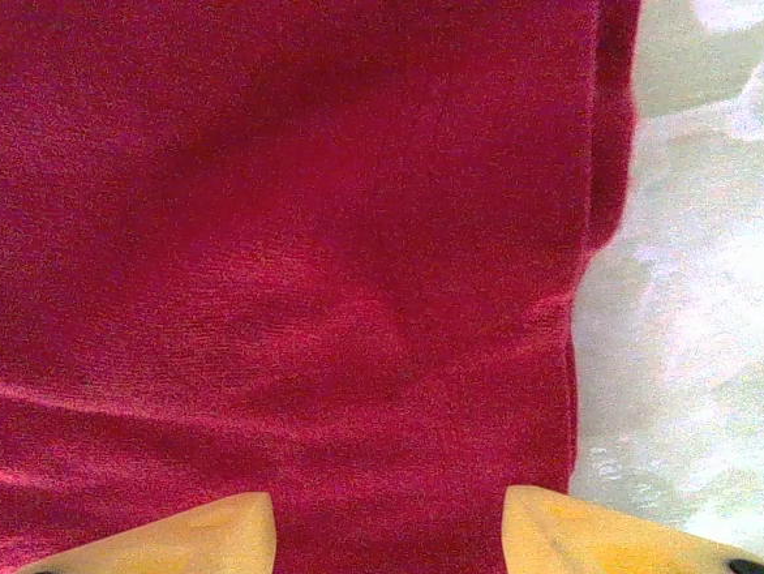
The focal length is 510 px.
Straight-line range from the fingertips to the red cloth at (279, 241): 53 millimetres.
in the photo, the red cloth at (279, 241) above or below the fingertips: Above.
